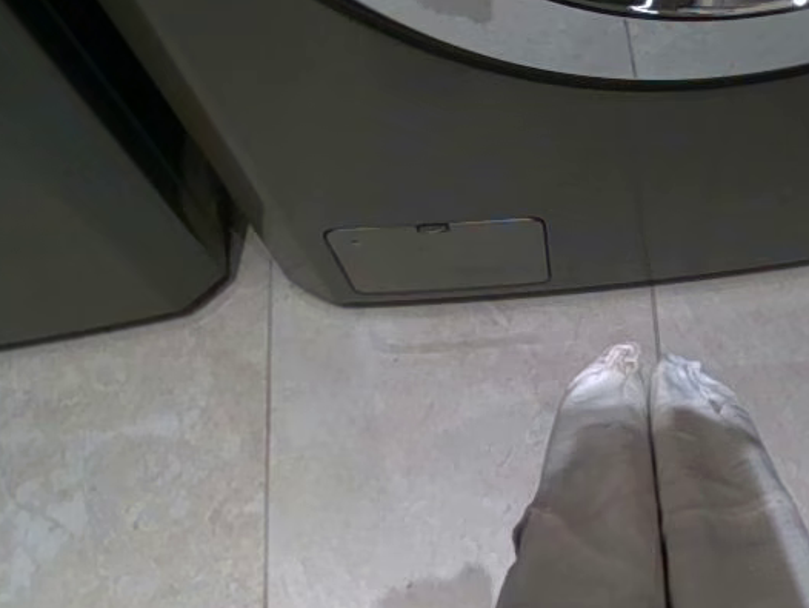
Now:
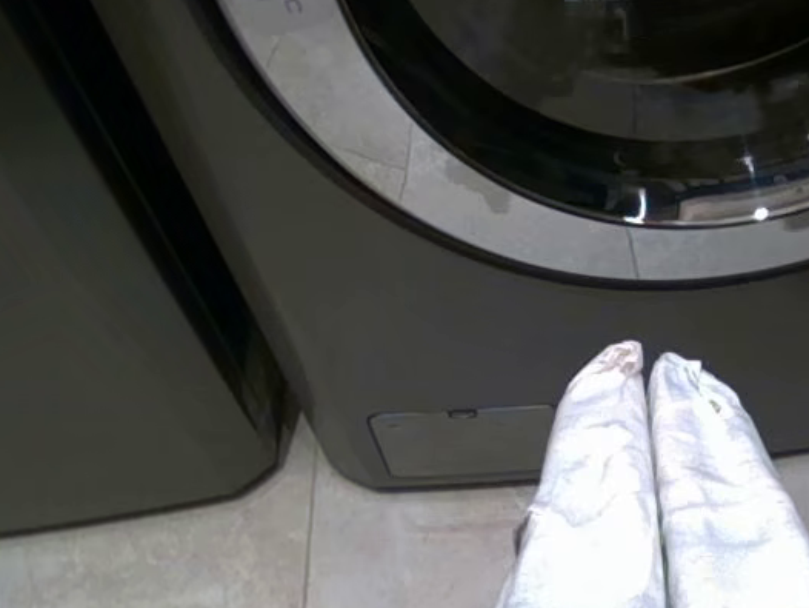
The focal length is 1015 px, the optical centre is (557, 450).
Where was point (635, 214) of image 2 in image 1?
[642, 1]
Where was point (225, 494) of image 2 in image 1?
[172, 312]
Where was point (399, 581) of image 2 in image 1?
[369, 407]
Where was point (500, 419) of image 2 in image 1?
[476, 232]
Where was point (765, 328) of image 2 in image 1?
[783, 135]
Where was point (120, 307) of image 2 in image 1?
[15, 112]
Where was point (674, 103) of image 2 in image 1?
out of view
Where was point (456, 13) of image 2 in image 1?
out of view
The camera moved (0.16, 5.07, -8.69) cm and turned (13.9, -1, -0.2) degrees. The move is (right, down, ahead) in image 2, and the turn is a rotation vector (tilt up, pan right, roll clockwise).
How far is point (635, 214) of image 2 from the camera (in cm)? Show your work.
Same point in image 1: (642, 1)
Lens distortion: small
With the camera's turn undone = (642, 1) rotated by (-13.9, 1, 0.2) degrees = (654, 272)
Disparity in y = 272 - 214 = 58 px
Pixels from centre = 272 - 450 = -178 px
Depth = (focal length * move down - pixels from centre * move ahead) / disparity = (1015 * 5.07 - (-178) * (-8.69)) / 58 = (5146.05 - 1546.82) / 58 = 3599.23 / 58 = 62.1 cm
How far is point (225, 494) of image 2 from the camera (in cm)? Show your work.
Same point in image 1: (172, 312)
Lens distortion: small
With the camera's turn undone = (172, 312) rotated by (-13.9, 1, 0.2) degrees = (194, 558)
Disparity in y = 558 - 494 = 64 px
Pixels from centre = 558 - 450 = 108 px
Depth = (focal length * move down - pixels from centre * move ahead) / disparity = (1015 * 5.07 - 108 * (-8.69)) / 64 = (5146.05 - (-938.52)) / 64 = 6084.57 / 64 = 95.1 cm
